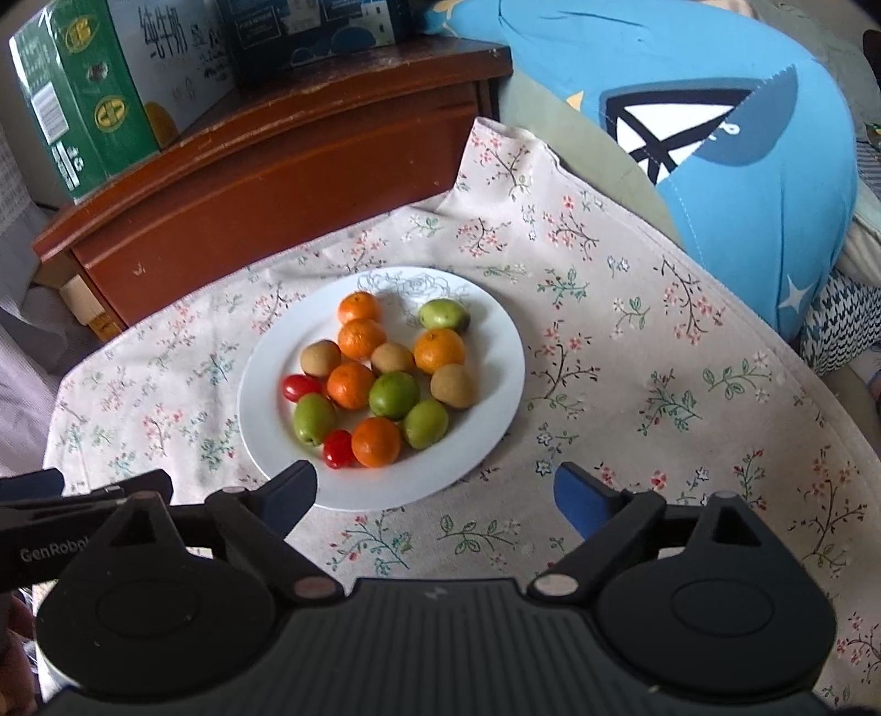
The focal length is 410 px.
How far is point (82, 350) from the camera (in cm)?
45.8
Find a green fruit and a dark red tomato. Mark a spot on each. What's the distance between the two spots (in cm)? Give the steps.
Green fruit: pixel (427, 423), depth ~ 23.5 cm
Dark red tomato: pixel (337, 453), depth ~ 23.4 cm
Offset across the image ~ 5.6 cm
Depth offset = 23.5 - 23.4 = 0.1 cm
Total distance = sqrt(offset across the image**2 + depth offset**2) = sqrt(5.6**2 + 0.1**2) = 5.6 cm
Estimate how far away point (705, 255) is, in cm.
18.2
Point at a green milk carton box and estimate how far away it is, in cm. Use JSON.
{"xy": [172, 68], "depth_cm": 24.8}
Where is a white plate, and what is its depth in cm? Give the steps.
Location: (496, 361)
Edges: (250, 454), (513, 322)
Apparent span = sqrt((513 - 250)**2 + (454 - 322)**2) = 294 px
Actual span ~ 20.0 cm
Distance = focal length * actual span / apparent span = 410 * 20.0 / 294 = 27.9 cm
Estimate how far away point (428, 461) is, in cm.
23.3
